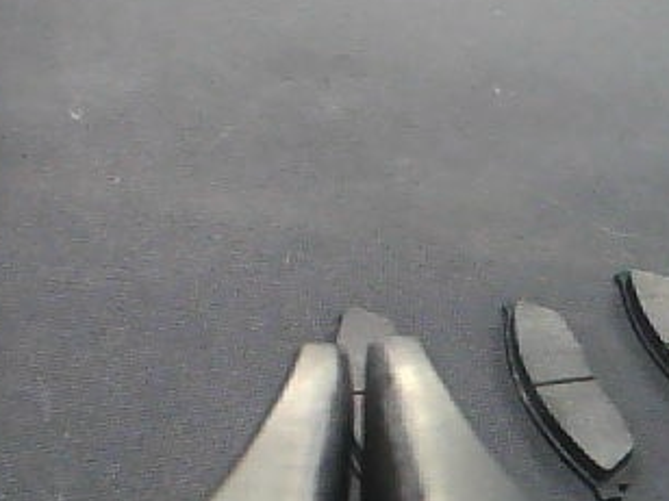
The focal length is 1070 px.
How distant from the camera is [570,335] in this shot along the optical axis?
51.7 cm

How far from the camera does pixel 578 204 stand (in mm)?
621

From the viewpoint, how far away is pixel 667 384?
20.38 inches

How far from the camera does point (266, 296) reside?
52.7 centimetres

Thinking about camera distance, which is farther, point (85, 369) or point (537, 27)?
point (537, 27)

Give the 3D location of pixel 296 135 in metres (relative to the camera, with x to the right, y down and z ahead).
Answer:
(-0.023, -0.069, 0.640)

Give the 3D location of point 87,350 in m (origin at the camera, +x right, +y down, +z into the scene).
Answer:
(-0.109, 0.044, 0.484)

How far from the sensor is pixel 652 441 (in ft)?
1.605

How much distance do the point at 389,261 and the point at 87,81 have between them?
0.762 ft

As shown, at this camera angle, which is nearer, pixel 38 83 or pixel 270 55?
pixel 38 83

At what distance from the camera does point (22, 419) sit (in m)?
0.451

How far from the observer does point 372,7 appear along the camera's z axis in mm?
786

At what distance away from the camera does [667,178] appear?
657mm

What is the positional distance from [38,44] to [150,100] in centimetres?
9.6

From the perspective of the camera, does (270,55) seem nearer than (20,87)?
No

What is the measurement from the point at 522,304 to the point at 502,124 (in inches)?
7.31

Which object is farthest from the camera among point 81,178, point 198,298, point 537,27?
point 537,27

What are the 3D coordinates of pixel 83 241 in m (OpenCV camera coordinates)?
(-0.125, -0.005, 0.540)

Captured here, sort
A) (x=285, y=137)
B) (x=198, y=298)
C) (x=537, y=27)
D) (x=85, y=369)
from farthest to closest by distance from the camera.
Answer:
1. (x=537, y=27)
2. (x=285, y=137)
3. (x=198, y=298)
4. (x=85, y=369)

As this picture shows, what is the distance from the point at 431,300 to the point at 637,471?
0.127 m

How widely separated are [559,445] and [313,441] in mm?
387

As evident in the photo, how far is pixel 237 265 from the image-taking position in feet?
1.774

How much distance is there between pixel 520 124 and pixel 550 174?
55 millimetres
